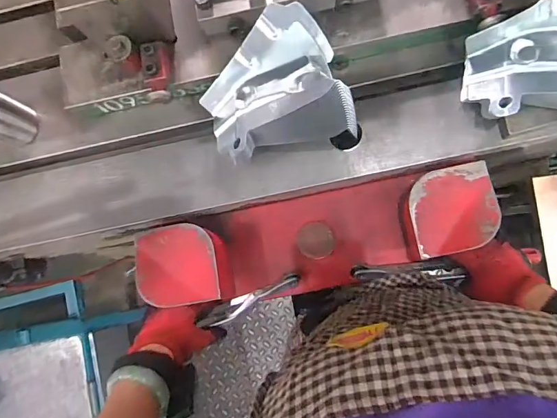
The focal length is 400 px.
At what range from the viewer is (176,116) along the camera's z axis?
2.158 feet

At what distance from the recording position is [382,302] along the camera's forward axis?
0.400 meters

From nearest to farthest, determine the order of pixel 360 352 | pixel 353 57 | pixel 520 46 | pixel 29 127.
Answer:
pixel 360 352
pixel 520 46
pixel 353 57
pixel 29 127

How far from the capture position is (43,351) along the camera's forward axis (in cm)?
99.4

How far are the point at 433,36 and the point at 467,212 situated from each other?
0.883 ft

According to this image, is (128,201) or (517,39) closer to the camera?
(517,39)

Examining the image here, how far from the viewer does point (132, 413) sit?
1.430ft

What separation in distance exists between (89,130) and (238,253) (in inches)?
12.33

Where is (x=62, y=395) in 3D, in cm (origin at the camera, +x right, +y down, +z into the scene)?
(-50.7, 44.1, 98.1)

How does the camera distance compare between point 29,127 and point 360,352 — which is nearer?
point 360,352

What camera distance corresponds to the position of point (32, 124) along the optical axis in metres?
0.680

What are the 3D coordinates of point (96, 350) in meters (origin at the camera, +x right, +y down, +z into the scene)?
(-0.437, 0.344, 1.001)

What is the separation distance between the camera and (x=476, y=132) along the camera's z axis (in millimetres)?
571

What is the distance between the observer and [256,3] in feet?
1.851

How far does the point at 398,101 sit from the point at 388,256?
238 millimetres

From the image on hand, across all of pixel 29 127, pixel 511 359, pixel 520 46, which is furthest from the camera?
pixel 29 127

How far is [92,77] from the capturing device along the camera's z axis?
624 millimetres

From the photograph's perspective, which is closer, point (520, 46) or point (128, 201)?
point (520, 46)

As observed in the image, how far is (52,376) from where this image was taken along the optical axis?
987 mm

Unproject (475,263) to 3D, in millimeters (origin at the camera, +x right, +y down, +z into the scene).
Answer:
(259, 71, 502)

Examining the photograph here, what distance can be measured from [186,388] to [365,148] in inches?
16.04

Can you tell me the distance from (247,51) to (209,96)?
8.6 centimetres

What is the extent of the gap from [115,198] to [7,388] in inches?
26.45
